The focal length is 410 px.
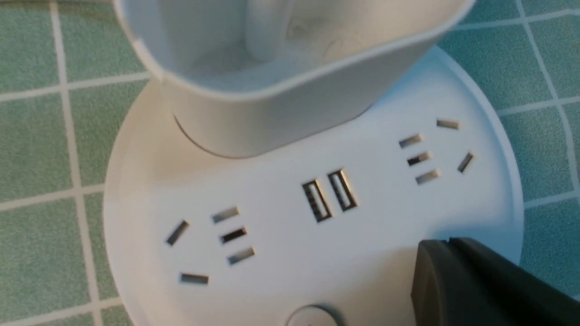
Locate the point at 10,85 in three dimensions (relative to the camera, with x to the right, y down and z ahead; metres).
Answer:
(-0.096, -0.028, 0.140)

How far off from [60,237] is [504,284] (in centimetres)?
13.1

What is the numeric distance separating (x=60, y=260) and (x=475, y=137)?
0.139 metres

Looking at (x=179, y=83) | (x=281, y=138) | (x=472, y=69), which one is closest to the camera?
(x=179, y=83)

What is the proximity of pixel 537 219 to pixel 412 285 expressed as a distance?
0.073 meters

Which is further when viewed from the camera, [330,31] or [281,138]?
[330,31]

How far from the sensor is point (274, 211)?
0.115 meters

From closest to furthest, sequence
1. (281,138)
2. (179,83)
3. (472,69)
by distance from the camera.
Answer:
1. (179,83)
2. (281,138)
3. (472,69)

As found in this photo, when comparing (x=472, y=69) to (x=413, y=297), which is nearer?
(x=413, y=297)

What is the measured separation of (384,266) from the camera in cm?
11.7

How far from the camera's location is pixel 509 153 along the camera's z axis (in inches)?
5.16

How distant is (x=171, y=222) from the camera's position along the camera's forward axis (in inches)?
4.40

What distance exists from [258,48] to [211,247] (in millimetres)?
59

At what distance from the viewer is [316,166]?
119mm

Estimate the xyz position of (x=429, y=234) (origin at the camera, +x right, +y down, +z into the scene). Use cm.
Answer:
(4.0, 1.9, 12.0)

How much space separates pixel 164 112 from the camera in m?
0.117

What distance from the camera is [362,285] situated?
4.53 inches

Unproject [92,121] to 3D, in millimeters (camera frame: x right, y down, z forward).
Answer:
(-69, -16, 142)

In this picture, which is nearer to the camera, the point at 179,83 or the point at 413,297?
the point at 179,83

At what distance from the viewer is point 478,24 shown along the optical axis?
167 millimetres

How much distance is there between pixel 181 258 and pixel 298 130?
0.153 feet

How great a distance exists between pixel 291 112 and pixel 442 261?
53 mm

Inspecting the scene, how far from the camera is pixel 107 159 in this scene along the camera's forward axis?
0.141 meters
